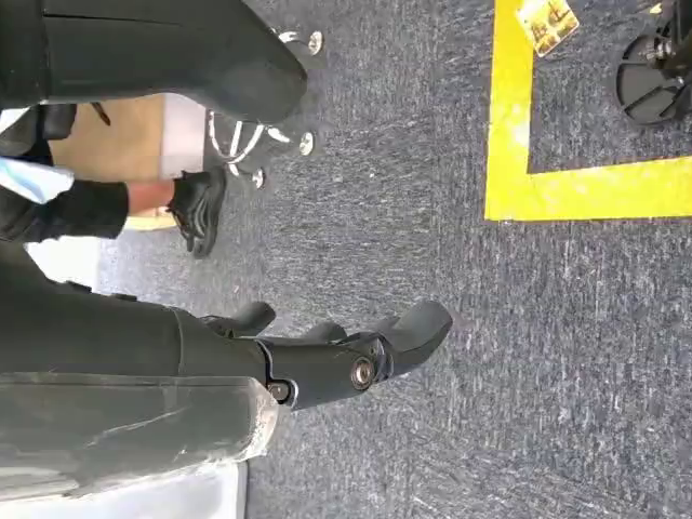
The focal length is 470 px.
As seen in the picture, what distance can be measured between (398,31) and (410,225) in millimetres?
351

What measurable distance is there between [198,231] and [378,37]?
0.81m

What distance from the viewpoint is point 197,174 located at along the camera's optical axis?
1.38 m

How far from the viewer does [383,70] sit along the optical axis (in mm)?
867

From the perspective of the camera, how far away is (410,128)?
812mm

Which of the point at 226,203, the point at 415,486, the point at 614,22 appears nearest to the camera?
the point at 614,22

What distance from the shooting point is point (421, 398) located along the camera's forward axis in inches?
30.53

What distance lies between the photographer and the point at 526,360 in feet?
2.10

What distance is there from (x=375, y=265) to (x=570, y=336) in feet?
1.20

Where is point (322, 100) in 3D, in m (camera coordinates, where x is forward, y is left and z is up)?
(1.008, 0.051, 0.344)

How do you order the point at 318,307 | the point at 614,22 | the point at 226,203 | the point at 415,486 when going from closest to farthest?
the point at 614,22
the point at 415,486
the point at 318,307
the point at 226,203

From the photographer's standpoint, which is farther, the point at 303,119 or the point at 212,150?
the point at 212,150

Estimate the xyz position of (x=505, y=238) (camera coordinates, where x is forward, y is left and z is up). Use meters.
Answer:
(0.668, -0.221, 0.030)

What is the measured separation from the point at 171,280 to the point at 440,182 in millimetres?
1251

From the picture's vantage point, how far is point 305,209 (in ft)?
3.44

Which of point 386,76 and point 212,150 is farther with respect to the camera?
point 212,150

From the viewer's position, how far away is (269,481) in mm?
1125

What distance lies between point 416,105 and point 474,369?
1.446 ft

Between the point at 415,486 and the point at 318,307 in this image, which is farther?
the point at 318,307

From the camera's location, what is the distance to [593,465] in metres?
0.57

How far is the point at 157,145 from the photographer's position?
139.0 centimetres

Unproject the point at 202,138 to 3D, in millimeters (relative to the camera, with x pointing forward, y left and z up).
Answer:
(1472, 459, 386)

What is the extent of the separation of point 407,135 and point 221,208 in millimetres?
745
